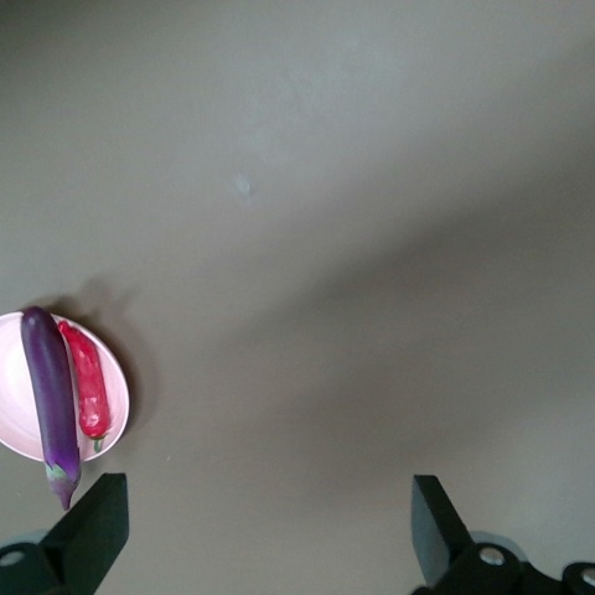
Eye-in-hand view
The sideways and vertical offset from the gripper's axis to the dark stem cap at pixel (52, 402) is 0.260 metres left and 0.076 metres down.
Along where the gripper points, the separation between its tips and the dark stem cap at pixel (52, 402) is 0.345 metres.
